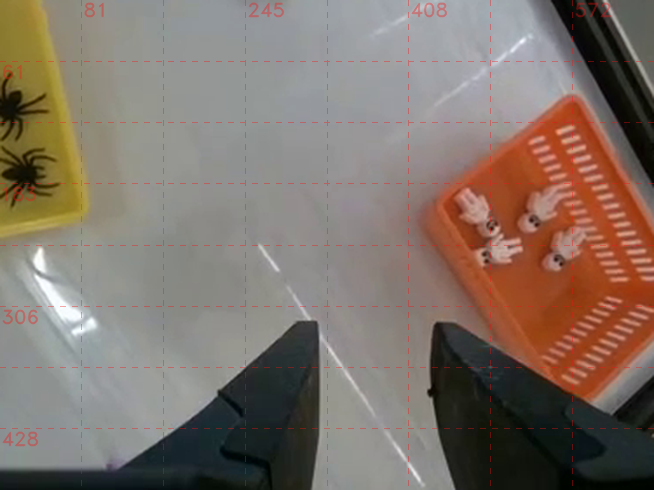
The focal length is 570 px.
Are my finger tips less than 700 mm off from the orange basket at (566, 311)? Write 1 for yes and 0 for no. 1
